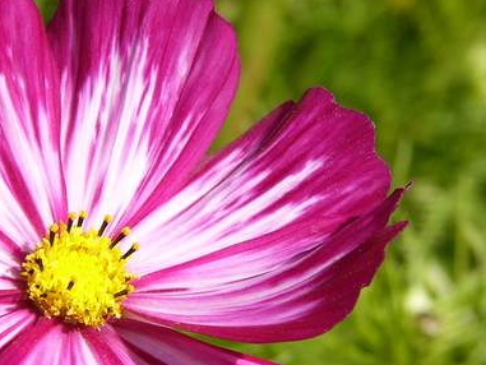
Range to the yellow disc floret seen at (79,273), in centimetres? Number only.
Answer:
21.2
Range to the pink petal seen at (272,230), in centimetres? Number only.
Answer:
21.6
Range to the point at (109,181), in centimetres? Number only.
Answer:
22.8
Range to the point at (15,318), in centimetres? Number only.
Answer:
20.9
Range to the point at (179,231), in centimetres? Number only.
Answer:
22.4
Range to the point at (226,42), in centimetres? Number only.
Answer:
21.7
